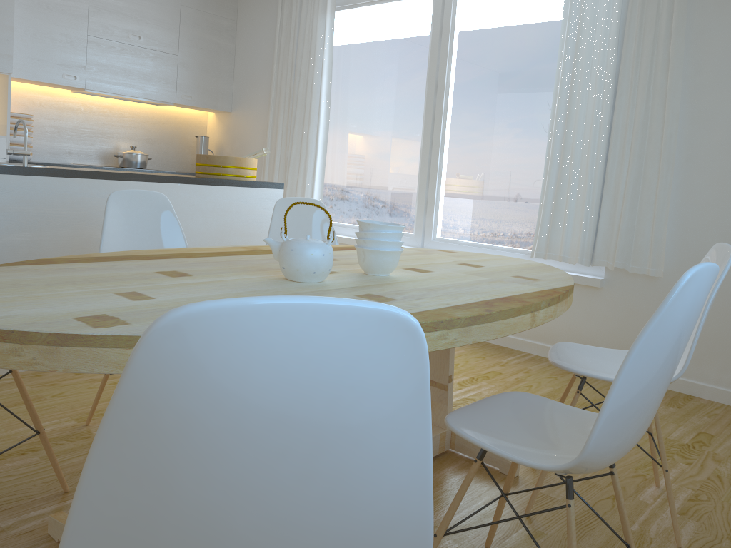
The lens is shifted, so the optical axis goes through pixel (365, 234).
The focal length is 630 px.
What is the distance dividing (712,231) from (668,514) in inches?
69.1

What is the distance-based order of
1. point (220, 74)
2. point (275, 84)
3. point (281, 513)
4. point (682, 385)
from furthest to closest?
1. point (220, 74)
2. point (275, 84)
3. point (682, 385)
4. point (281, 513)

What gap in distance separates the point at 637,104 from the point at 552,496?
2258mm

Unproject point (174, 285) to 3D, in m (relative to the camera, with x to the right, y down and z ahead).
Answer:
(-0.45, 0.12, 1.49)

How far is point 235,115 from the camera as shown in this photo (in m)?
5.98

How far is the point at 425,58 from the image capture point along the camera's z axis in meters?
4.63

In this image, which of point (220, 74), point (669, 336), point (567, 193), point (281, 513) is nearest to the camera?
point (281, 513)

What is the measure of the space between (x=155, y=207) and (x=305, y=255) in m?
1.18

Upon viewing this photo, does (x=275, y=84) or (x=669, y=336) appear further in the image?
(x=275, y=84)

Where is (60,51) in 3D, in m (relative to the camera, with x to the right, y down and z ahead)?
(-2.32, -1.39, 4.80)

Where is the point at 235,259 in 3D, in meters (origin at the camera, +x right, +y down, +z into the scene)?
(-0.41, 0.08, 2.01)

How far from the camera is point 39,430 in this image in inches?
73.0

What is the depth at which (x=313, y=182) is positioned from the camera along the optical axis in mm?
5156

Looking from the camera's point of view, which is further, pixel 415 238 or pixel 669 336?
pixel 415 238

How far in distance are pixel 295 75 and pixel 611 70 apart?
8.69 feet

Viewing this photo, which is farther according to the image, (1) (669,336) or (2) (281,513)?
(1) (669,336)

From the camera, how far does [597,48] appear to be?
142 inches

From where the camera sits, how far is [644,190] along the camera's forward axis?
3458 millimetres

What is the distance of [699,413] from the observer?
3.09 metres

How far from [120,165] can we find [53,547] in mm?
4306

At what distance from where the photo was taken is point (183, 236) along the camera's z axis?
2.62 meters

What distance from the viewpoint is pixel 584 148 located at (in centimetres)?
365

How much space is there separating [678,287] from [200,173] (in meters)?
3.15
